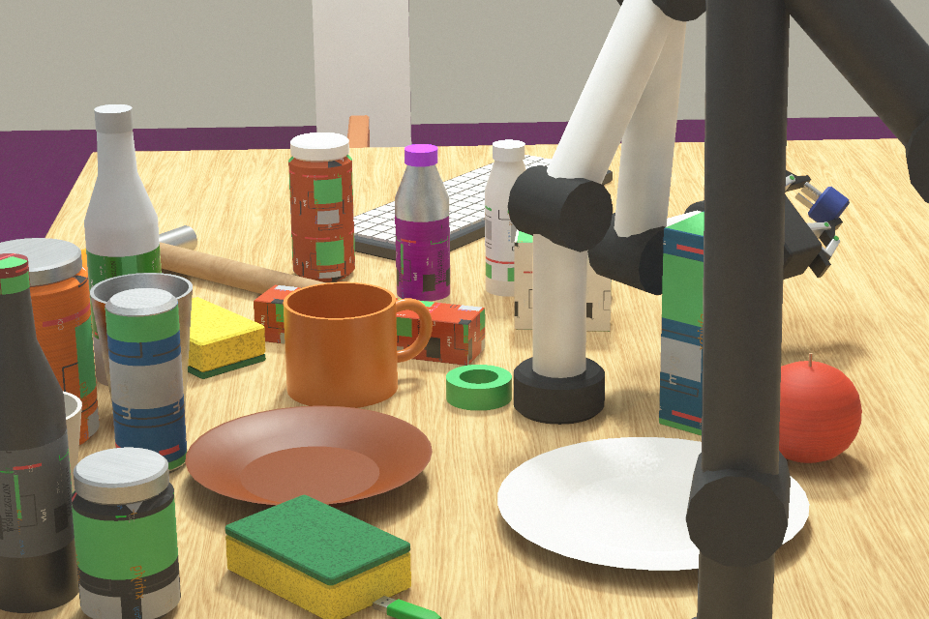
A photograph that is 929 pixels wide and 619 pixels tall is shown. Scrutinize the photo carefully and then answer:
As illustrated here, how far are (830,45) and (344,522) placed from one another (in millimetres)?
492

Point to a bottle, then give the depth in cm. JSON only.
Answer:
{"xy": [422, 228], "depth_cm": 179.2}

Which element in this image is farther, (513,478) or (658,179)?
(658,179)

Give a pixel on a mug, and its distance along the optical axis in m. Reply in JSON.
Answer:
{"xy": [346, 345], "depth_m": 1.600}

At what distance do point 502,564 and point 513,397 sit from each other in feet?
0.899

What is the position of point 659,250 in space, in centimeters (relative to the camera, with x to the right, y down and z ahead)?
(15.7, -4.7, 161.1)

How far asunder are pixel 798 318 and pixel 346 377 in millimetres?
446

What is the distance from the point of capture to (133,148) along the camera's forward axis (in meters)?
1.623

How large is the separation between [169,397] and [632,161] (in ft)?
1.357

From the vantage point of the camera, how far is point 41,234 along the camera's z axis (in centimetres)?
512.6

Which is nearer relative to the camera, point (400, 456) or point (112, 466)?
point (112, 466)

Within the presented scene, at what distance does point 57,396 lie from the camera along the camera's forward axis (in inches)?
50.13

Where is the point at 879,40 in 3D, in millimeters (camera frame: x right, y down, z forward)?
(215, -139, 1036)

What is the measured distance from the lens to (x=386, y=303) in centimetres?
165.8

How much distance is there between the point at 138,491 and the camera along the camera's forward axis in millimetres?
1248

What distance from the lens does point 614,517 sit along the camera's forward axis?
141.4 cm

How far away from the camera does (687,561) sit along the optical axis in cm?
133.2

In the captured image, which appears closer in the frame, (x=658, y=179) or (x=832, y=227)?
(x=658, y=179)

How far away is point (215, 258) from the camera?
1.906m
